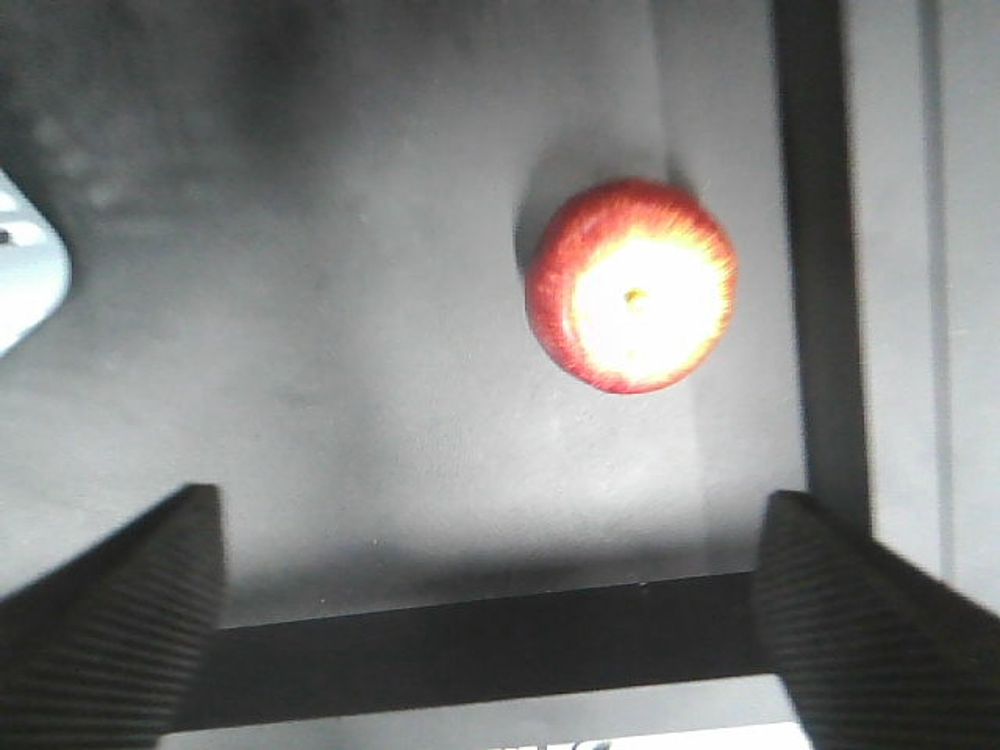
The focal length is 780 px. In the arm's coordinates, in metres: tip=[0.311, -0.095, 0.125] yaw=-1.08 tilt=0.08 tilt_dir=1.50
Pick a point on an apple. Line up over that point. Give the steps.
Apple: pixel (630, 277)
Going straight down, the gripper lands at: (525, 293)
Error right in the picture ≈ 0.034 m
Error up in the picture ≈ 0.011 m
Picture right, in the arm's axes = (cos(yaw), sin(yaw)) = (cos(-1.08), sin(-1.08)) = (0.471, -0.882)
Picture up, in the arm's axes = (-sin(yaw), cos(yaw)) = (0.882, 0.471)
Move = error right × picture right + error up × picture up = 0.034 × (0.471, -0.882) + 0.011 × (0.882, 0.471) = (0.026, -0.025) m
Target = tip + move = (0.311, -0.095) + (0.026, -0.025) = (0.337, -0.120) m
Length of the move = √(0.026² + (-0.025)²) = 0.036 m
Lined up to begin with (within 0.02 m)? 0.036 ≥ 0.02, so no
